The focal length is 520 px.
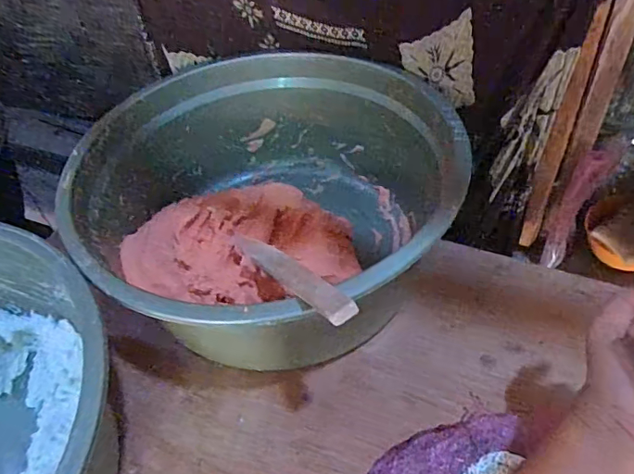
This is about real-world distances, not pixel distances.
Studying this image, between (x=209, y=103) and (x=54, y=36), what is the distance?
552 millimetres

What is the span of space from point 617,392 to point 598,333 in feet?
0.14

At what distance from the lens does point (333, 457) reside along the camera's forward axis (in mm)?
501

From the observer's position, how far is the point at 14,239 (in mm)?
506

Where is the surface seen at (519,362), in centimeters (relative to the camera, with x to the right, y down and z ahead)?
(21.2, 13.2, 54.5)

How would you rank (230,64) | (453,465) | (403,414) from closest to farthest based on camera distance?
(453,465), (403,414), (230,64)

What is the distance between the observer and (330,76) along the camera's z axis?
69.0cm

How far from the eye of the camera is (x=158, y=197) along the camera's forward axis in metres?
0.71

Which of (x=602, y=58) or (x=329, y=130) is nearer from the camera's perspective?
(x=602, y=58)

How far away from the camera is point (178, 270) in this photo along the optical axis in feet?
1.77

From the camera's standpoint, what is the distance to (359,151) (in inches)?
29.21

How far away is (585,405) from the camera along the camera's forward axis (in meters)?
0.37

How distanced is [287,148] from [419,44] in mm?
253

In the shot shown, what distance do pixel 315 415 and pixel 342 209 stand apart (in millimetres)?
286

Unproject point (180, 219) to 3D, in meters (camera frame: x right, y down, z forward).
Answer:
(-0.154, -0.019, 0.587)

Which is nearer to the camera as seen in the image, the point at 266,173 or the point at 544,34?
the point at 544,34

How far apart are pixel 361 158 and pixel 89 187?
362 mm

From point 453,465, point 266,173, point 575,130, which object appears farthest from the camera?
point 266,173

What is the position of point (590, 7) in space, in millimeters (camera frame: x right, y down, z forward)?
(239, -200, 454)

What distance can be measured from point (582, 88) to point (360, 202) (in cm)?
29.9

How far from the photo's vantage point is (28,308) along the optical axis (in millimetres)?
556

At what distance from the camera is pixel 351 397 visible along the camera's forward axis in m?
0.54

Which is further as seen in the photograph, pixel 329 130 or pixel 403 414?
pixel 329 130
